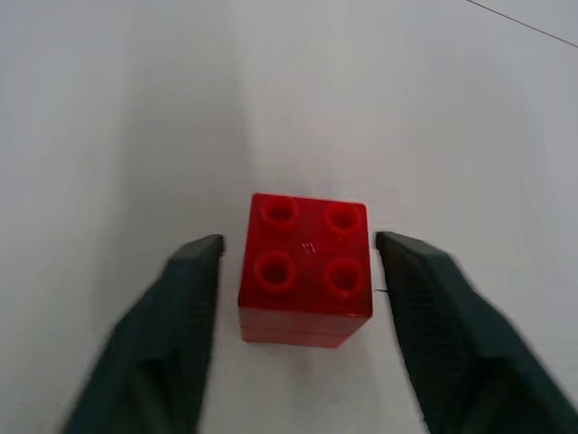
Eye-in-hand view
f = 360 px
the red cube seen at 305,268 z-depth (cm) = 9
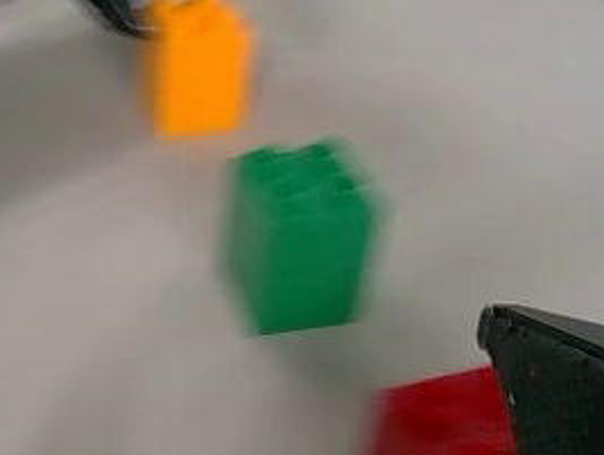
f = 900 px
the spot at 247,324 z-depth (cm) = 25
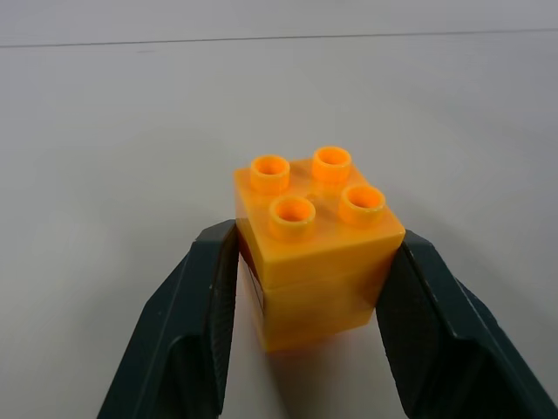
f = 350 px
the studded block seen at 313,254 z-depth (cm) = 7
